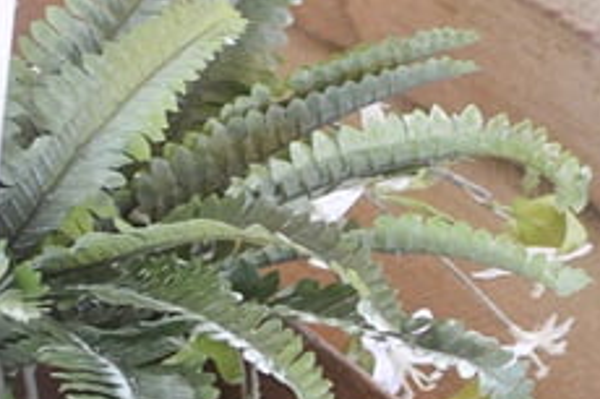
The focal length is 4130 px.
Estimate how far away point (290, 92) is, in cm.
104.1
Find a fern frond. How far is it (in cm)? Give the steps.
Pixel: (418, 155)
Edge pixels: (251, 170), (567, 149)
Span in pixels = √((567 − 251)² + (170 − 149)²) = 317 px
Physical span ≈ 7.7 cm
Depth = focal length × physical span / span in pixels = 4130 × 7.7 / 317 = 100.3 cm
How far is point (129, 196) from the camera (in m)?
1.052
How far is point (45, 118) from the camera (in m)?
1.046
